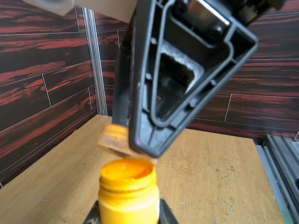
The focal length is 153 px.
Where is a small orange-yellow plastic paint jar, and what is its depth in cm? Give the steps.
Location: (127, 208)
Opposite edges: (99, 206), (159, 206)
Size in the image = 159 - 99 = 60 px
Physical size: about 2.9 cm
Distance from the camera = focal length * physical size / size in the image = 153 * 2.9 / 60 = 7.4 cm
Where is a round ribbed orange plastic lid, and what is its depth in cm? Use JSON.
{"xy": [113, 140], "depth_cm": 7.7}
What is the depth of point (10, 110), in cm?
44.0
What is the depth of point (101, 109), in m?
0.832
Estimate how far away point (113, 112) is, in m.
0.107
